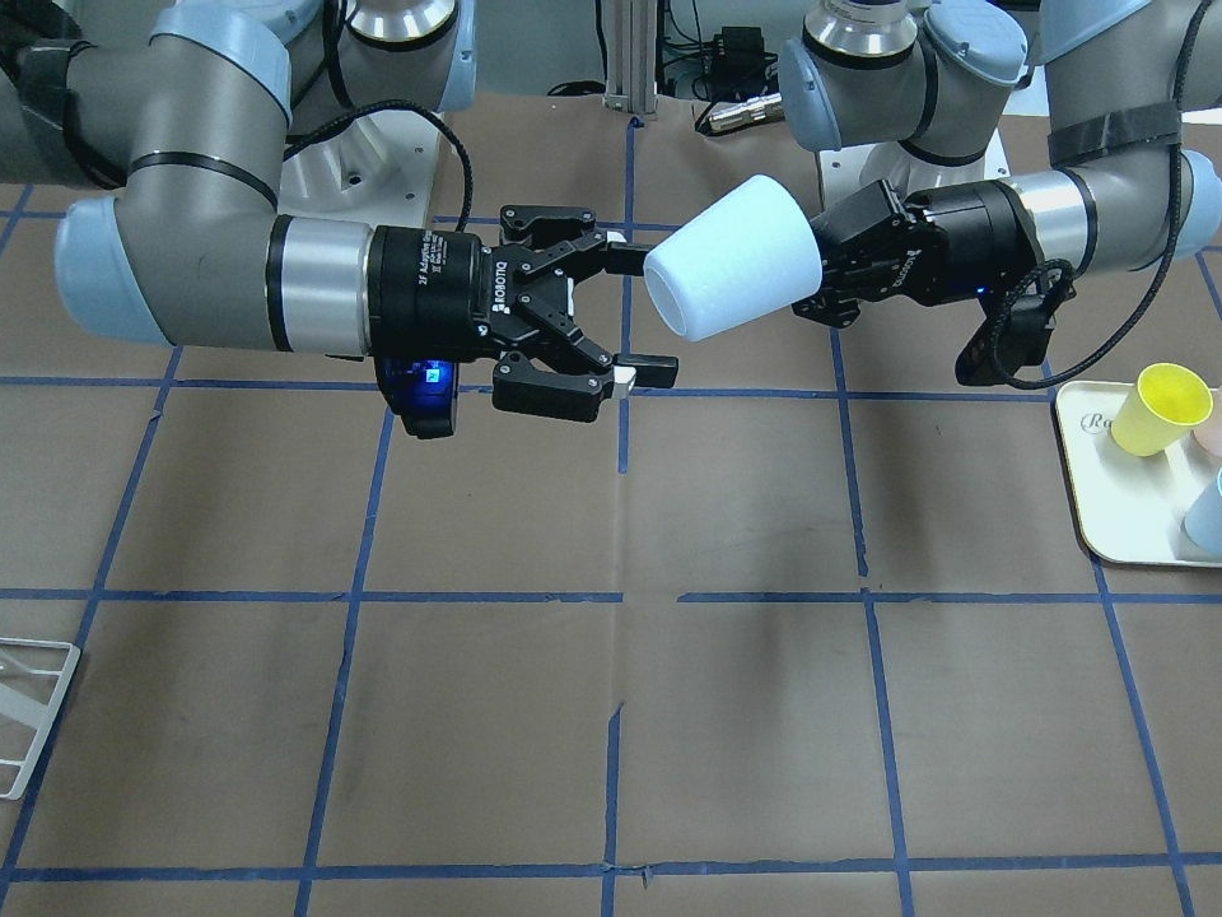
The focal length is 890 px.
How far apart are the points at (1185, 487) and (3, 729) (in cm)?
114.5
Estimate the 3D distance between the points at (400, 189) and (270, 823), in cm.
72.7
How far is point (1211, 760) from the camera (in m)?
0.801
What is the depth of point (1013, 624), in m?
0.860
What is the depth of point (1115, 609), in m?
0.868
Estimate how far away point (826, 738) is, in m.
0.796
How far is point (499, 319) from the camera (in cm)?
50.2
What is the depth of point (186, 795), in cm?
74.8
